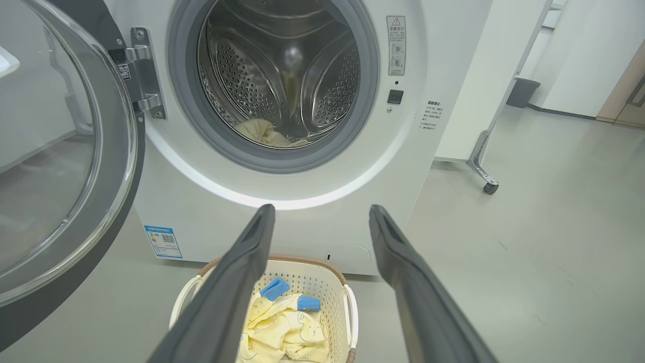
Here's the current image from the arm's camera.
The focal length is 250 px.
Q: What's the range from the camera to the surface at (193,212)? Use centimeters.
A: 51.6 centimeters or so.
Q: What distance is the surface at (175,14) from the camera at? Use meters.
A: Depth: 0.343 meters.
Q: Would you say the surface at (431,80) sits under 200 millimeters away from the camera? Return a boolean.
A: False
